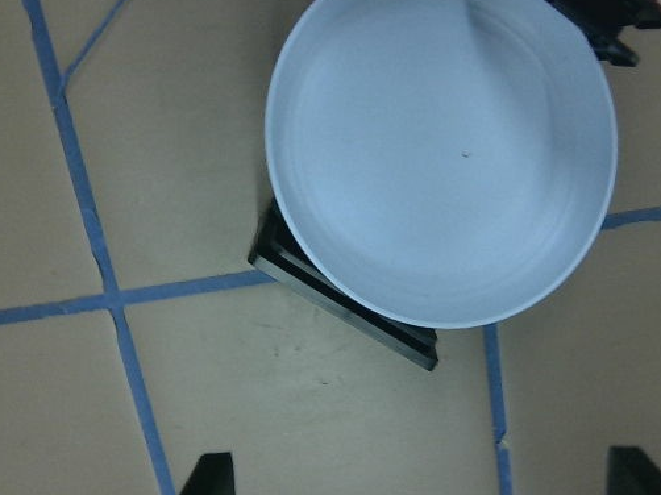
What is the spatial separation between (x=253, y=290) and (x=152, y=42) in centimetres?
16.1

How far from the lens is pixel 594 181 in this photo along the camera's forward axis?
348mm

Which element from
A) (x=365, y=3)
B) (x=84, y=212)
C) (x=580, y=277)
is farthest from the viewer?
(x=580, y=277)

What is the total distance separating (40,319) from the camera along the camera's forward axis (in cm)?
40.3

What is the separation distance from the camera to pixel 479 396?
0.432 m

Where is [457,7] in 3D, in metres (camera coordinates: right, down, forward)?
(0.071, -0.134, 0.335)

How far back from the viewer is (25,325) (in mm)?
404

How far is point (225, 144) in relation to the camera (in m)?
0.376

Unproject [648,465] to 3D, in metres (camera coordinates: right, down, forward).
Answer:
(0.070, 0.048, 0.130)

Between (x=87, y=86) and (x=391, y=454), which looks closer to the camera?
(x=87, y=86)

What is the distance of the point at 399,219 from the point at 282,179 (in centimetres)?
7.8

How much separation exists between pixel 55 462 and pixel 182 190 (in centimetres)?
21.3

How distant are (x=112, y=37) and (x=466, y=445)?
35.8 cm

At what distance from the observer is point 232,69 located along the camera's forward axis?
0.365 m

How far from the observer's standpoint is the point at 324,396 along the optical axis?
0.426 meters

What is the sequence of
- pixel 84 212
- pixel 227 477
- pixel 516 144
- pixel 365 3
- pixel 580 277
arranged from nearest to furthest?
1. pixel 227 477
2. pixel 365 3
3. pixel 516 144
4. pixel 84 212
5. pixel 580 277

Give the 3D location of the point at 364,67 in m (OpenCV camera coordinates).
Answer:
(0.019, -0.099, 0.335)

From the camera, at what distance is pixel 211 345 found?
0.412 m

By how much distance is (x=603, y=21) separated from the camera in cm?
30.4

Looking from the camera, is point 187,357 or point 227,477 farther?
point 187,357

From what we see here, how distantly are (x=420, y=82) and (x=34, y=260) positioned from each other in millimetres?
260

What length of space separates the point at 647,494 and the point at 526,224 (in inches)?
9.99

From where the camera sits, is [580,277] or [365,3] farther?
[580,277]
